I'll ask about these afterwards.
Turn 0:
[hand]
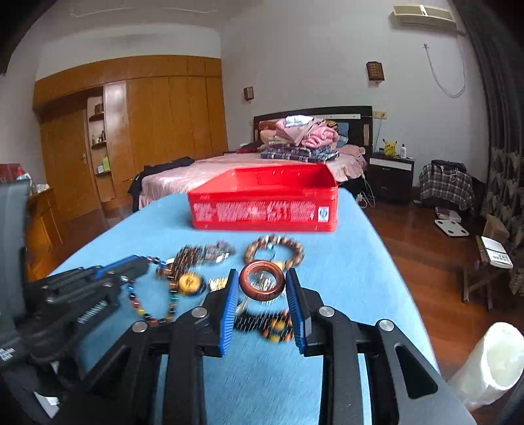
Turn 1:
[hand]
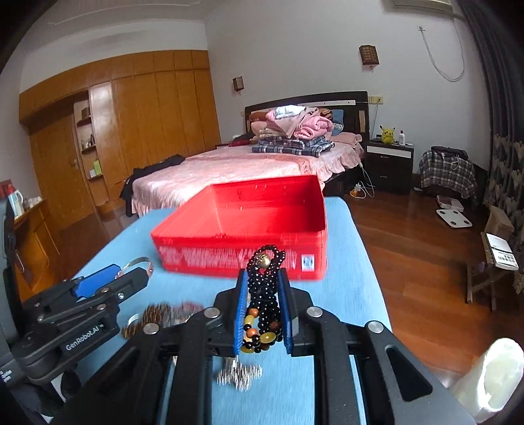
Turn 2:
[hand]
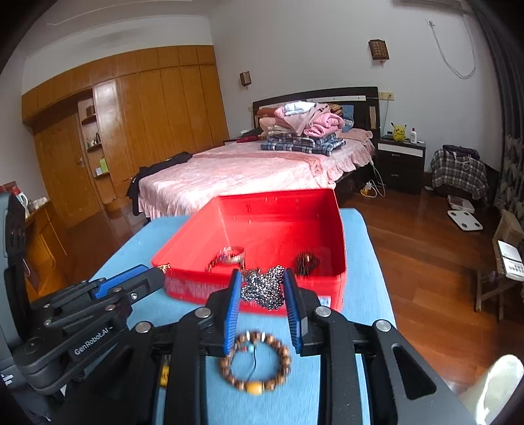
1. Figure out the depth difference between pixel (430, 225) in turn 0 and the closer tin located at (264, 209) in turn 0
3.1 ft.
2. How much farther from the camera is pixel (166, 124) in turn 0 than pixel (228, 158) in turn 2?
4.3 ft.
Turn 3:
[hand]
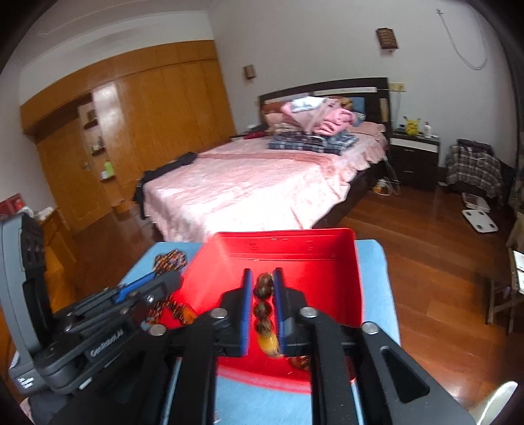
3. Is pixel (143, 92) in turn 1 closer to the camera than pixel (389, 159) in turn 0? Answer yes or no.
No.
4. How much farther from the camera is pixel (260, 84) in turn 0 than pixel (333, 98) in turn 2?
2.7 ft.
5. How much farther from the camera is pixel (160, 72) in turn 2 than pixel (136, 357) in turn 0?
7.4 ft.
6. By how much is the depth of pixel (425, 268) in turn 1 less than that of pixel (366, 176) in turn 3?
2.0 ft.
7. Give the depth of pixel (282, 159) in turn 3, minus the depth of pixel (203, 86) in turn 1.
-6.2 ft.
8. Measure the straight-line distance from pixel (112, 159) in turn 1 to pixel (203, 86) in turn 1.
6.9 ft.
